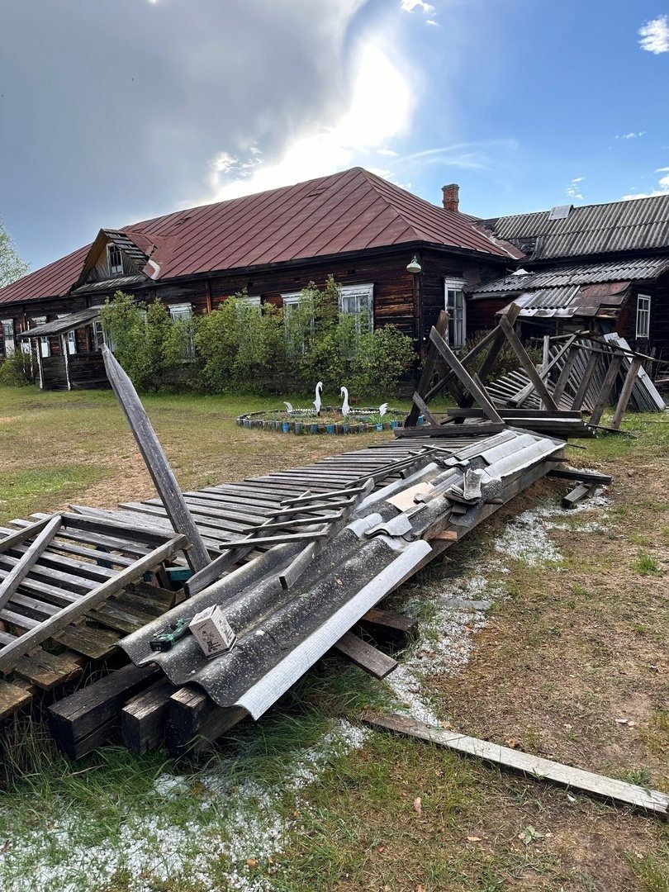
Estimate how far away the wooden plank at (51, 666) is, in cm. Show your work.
Edge pixels: (16, 663), (78, 675)
Real span ≈ 28.2 cm
Span in pixels = sqrt((78 - 16)^2 + (675 - 663)^2) = 63 px
Focal length ≈ 600 px
Distance from the camera = focal length * real span / span in pixels = 600 * 28.2 / 63 = 268.6 cm
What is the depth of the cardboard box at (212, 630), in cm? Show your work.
Edge pixels: (201, 611), (225, 652)
Real span ≈ 19.9 cm
Span in pixels = sqrt((225 - 201)^2 + (652 - 611)^2) = 48 px
Distance from the camera = focal length * real span / span in pixels = 600 * 19.9 / 48 = 248.8 cm
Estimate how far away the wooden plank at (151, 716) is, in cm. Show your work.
Edge pixels: (159, 680), (142, 754)
Real span ≈ 31.1 cm
Span in pixels = sqrt((159 - 142)^2 + (754 - 680)^2) = 76 px
Distance from the camera = focal length * real span / span in pixels = 600 * 31.1 / 76 = 245.5 cm
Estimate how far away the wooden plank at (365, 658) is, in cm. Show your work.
Edge pixels: (339, 639), (391, 672)
Real span ≈ 30.5 cm
Span in pixels = sqrt((391 - 339)^2 + (672 - 639)^2) = 62 px
Distance from the camera = focal length * real span / span in pixels = 600 * 30.5 / 62 = 295.2 cm
